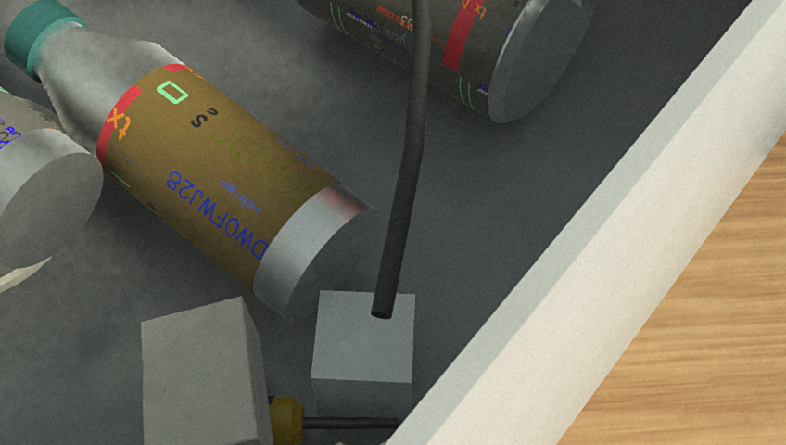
the bottle seen at 197,159 ↔ the surface at 476,430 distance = 17cm
distance between the surface at 709,118 and the cube seen at 362,357 = 14cm
distance camera to the bottle seen at 197,159 = 33cm
the cube seen at 362,357 distance from lens = 32cm
more distant: the surface at 64,287 or the surface at 389,231 = The surface at 64,287
lens-to-surface at 709,118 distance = 22cm
